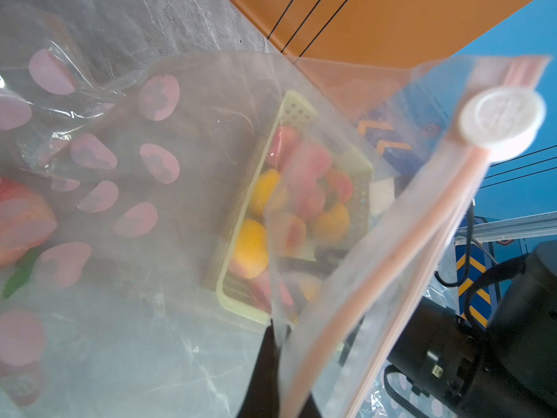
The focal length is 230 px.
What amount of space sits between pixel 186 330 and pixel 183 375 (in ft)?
0.141

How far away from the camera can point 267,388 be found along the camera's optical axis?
0.065m

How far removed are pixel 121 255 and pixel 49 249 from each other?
0.058 metres

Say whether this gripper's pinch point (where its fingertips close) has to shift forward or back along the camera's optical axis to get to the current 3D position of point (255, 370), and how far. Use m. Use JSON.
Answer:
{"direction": "back", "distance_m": 0.024}

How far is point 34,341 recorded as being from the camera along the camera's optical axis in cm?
20.6

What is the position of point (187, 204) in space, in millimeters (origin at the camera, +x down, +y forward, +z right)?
(-5, 303, -117)

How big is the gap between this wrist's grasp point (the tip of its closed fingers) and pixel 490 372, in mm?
142

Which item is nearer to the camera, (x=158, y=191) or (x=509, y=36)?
(x=158, y=191)

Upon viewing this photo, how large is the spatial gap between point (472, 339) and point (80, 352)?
325 mm

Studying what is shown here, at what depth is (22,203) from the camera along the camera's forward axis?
0.219 m

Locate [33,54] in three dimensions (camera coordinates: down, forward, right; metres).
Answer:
(-0.154, 0.247, -0.260)

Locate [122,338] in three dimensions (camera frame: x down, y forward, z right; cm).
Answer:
(12.2, 24.0, -15.7)

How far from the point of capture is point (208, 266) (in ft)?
0.990

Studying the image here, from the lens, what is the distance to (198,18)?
1.247 ft

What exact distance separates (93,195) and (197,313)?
0.552ft

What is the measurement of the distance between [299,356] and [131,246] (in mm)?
251

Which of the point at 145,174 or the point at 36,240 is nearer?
the point at 36,240

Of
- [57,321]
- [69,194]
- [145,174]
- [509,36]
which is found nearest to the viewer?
[57,321]

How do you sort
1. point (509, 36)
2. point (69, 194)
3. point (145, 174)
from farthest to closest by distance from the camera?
point (509, 36)
point (145, 174)
point (69, 194)

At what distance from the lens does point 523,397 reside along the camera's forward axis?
0.132 meters

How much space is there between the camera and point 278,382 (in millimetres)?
67

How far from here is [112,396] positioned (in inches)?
8.94

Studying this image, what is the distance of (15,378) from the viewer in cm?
19.6

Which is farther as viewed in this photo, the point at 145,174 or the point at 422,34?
the point at 422,34

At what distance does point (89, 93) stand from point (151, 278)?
211mm

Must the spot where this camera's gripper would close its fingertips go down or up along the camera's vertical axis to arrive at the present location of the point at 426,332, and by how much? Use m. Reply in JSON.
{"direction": "down", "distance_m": 0.033}

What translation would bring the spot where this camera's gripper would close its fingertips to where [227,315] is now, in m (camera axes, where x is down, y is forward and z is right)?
(0.078, 0.206, -0.067)
